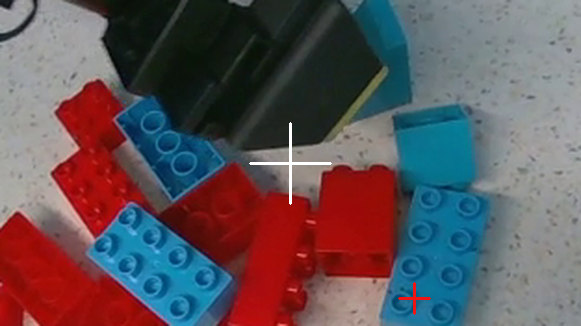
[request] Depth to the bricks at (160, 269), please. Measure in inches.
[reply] 12.2
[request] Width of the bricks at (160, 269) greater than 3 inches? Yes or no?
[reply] No.
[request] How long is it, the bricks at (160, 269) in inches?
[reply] 2.6
